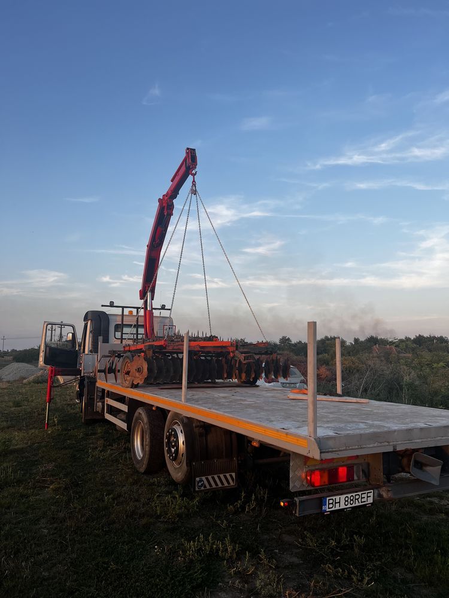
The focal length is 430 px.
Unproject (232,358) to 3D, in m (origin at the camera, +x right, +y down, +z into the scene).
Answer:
(0.14, 1.07, 7.77)

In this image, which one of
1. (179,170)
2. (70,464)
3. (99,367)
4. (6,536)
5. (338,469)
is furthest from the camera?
(179,170)

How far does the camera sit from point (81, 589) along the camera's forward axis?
10.6ft

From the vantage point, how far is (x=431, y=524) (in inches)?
176

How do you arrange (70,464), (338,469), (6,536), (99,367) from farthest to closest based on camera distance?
(99,367) > (70,464) > (6,536) > (338,469)

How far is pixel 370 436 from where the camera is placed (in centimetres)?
313

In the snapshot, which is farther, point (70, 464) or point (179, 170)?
point (179, 170)

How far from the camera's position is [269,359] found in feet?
24.2

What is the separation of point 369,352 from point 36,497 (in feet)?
54.6

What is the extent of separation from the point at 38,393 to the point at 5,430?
843 cm

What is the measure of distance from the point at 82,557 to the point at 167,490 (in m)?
1.77

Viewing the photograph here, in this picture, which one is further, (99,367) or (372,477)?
(99,367)

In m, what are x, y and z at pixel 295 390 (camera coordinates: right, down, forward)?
(1.03, 1.33, 6.29)

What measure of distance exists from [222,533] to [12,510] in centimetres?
239

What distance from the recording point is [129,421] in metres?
6.78

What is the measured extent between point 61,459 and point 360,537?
476cm

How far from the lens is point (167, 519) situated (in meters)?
4.50

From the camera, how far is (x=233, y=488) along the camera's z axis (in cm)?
486

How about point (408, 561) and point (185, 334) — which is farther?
point (185, 334)

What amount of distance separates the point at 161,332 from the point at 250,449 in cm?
886

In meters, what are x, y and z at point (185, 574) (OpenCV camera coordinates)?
(-0.30, 2.17, 3.40)

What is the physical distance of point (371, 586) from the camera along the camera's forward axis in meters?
3.27

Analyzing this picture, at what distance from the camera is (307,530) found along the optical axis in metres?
4.28
